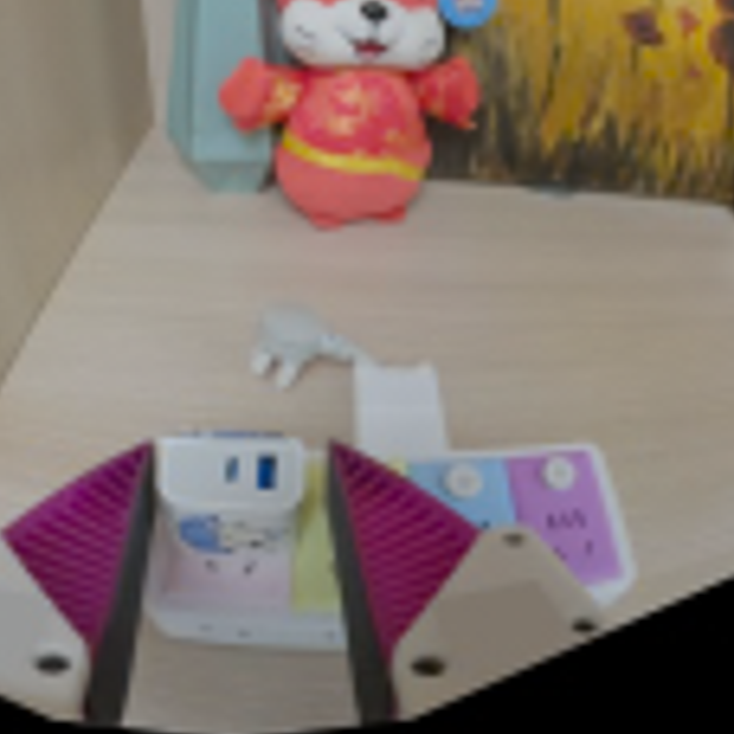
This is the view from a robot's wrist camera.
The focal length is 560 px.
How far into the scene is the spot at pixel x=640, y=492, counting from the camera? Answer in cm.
26.2 cm
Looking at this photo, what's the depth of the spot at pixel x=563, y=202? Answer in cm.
44.2 cm
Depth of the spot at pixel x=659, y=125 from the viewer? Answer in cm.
42.0 cm
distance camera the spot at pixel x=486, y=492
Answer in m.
0.218 m
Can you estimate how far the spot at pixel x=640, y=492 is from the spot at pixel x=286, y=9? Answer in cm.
34.7 cm
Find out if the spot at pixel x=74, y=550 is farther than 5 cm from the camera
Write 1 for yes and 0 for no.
1
